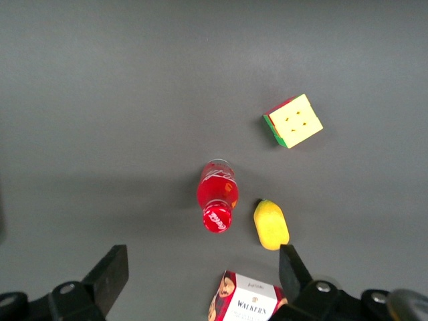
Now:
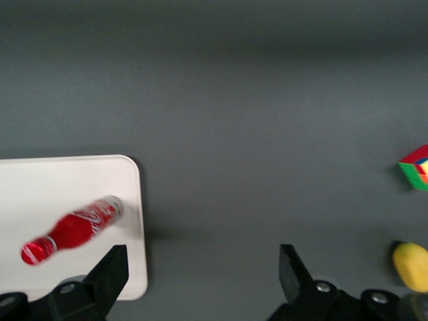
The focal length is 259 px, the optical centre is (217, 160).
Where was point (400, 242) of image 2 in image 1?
[261, 200]
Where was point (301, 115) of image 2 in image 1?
[158, 56]
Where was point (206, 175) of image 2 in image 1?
[55, 120]
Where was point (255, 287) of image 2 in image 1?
[114, 242]
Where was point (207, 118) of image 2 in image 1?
[53, 55]
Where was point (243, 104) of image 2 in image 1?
[92, 41]
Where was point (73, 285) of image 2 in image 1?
on the gripper
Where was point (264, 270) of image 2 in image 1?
[122, 224]
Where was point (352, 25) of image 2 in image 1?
out of view
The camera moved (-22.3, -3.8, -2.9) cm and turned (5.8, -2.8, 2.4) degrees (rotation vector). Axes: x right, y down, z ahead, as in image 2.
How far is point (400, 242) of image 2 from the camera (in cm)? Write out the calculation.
Same point in image 1: (261, 200)
Lens distortion: small
Corrected for the turn = (261, 200) rotated by (-5.8, 2.8, -2.4) degrees = (277, 226)
Shift in x = 277 - 400 = -123 px
Pixels from centre = 277 - 217 = 60 px
Depth = (focal length * move right - pixels from centre * move ahead) / shift = (259 * (-22.3) - 60 * (-2.9)) / (-123) = (-5775.7 - (-174)) / (-123) = -5601.7 / (-123) = 45.5 cm
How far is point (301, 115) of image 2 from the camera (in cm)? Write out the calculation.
Same point in image 1: (158, 56)
Lens distortion: small
Corrected for the turn = (158, 56) rotated by (-5.8, 2.8, -2.4) degrees = (169, 88)
Shift in x = 169 - 301 = -132 px
Pixels from centre = 169 - 217 = -48 px
Depth = (focal length * move right - pixels from centre * move ahead) / shift = (259 * (-22.3) - (-48) * (-2.9)) / (-132) = (-5775.7 - 139.2) / (-132) = -5914.9 / (-132) = 44.8 cm
